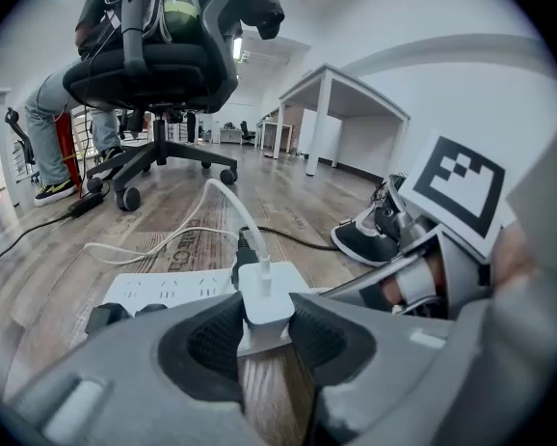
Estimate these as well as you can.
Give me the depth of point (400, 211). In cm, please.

roughly 32.7 cm

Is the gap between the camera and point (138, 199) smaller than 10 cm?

no

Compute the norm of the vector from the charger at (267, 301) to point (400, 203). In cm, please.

roughly 43.8 cm

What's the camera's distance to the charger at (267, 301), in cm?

roughly 8.6 cm

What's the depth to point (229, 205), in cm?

roughly 38.6 cm

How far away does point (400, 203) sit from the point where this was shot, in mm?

roughly 339 mm

